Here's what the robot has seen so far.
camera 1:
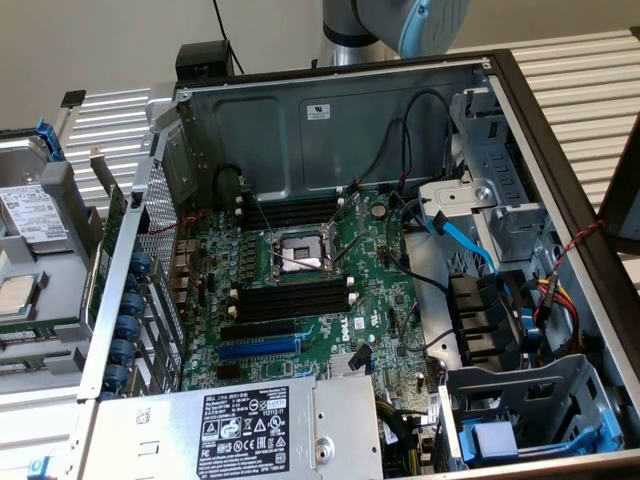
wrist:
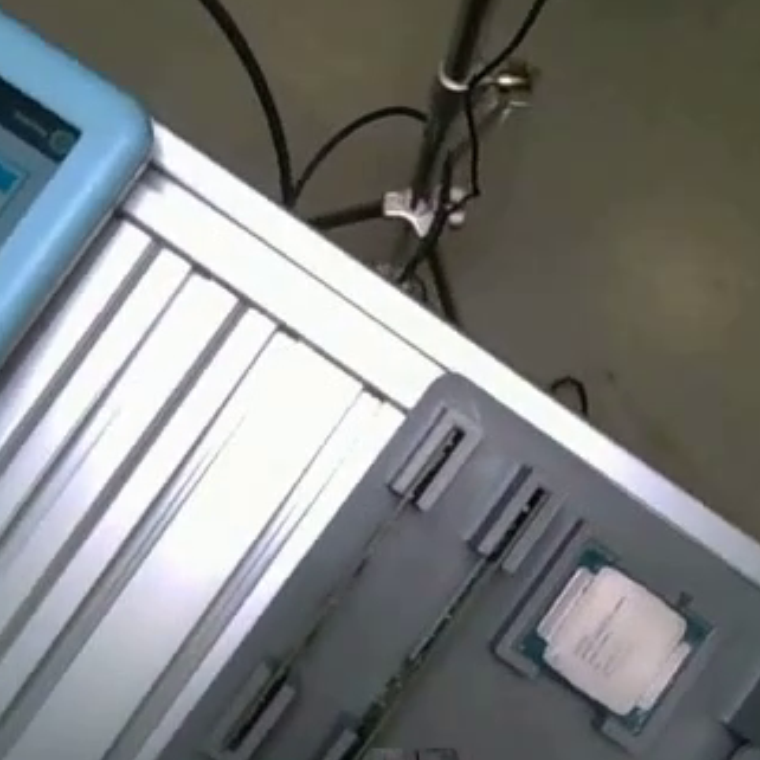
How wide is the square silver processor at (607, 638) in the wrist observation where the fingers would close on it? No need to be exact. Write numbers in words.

five centimetres

